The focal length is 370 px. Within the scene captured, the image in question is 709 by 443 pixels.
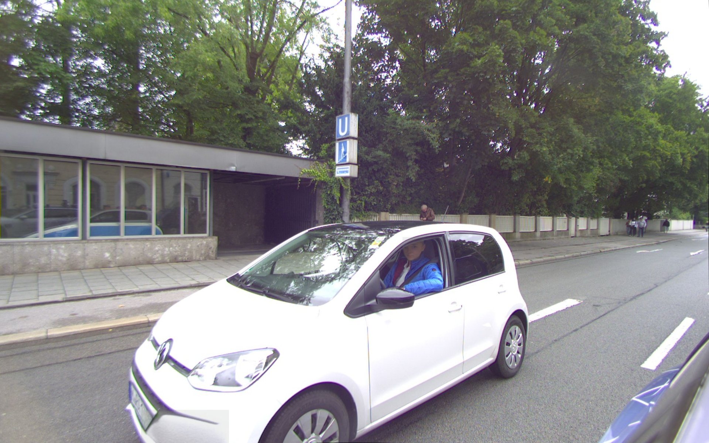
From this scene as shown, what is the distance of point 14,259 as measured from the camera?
752 cm

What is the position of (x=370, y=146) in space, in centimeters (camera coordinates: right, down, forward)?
(74, -241, 1297)

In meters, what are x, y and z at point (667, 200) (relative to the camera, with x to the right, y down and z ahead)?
(34.99, -1.75, 40.40)

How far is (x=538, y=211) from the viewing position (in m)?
23.2

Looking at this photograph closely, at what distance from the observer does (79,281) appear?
7130 millimetres

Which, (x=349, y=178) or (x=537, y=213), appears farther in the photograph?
(x=537, y=213)

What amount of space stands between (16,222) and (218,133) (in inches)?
245

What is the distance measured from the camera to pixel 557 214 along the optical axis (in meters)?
24.8

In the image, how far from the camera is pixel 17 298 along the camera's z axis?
5.84 meters

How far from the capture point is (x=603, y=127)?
16.8 metres

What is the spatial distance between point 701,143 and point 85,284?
43.9 meters

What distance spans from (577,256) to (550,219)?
403 inches

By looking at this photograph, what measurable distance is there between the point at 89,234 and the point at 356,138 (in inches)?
291

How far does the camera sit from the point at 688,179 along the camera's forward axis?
33261mm

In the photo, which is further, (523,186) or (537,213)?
(537,213)

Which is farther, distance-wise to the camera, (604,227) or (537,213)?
(604,227)

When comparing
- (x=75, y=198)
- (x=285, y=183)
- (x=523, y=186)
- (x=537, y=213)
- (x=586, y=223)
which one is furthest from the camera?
(x=586, y=223)

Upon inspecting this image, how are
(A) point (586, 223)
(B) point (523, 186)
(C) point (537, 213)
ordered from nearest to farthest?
(B) point (523, 186), (C) point (537, 213), (A) point (586, 223)

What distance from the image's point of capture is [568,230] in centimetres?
2613

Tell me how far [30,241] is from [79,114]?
5.16 metres

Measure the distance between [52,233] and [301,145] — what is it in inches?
307

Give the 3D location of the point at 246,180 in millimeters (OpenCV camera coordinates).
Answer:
(-3878, -1318, 13755)

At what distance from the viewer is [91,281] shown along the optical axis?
7156 millimetres
